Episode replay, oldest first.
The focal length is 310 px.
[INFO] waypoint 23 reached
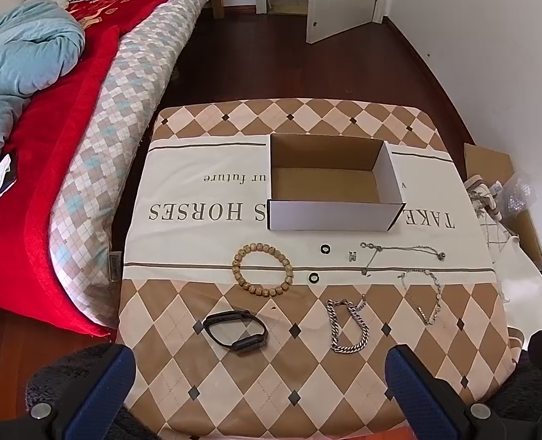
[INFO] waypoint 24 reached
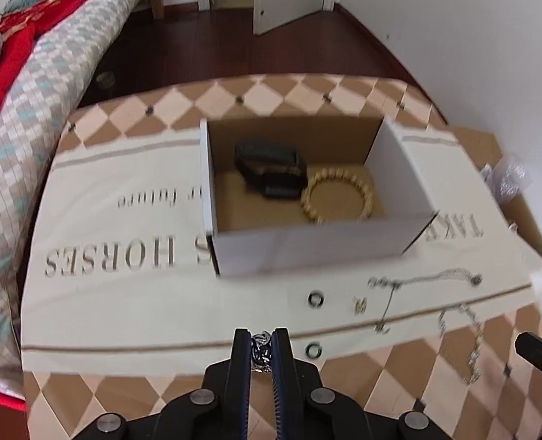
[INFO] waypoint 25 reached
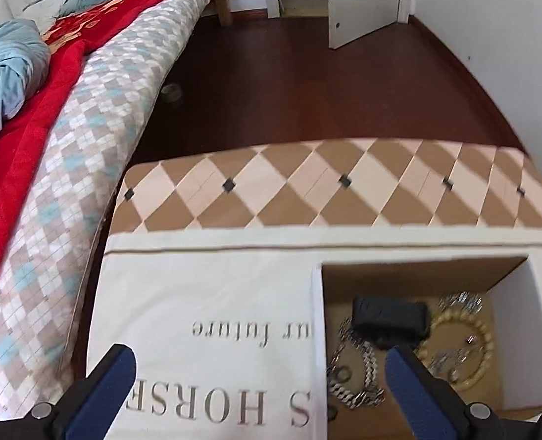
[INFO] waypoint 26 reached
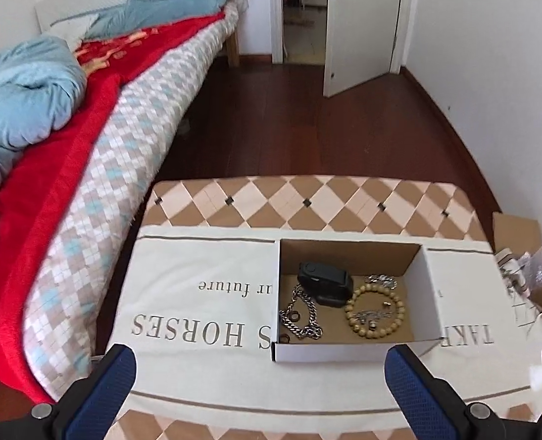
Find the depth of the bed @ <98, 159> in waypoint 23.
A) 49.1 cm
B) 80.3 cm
A
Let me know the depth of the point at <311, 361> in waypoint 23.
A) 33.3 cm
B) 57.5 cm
A
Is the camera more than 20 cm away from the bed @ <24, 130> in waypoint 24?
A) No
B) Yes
B
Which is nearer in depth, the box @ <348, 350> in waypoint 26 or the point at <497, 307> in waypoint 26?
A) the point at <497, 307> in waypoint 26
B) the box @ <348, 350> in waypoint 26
B
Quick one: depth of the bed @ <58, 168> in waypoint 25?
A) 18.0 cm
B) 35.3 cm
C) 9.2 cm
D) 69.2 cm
B
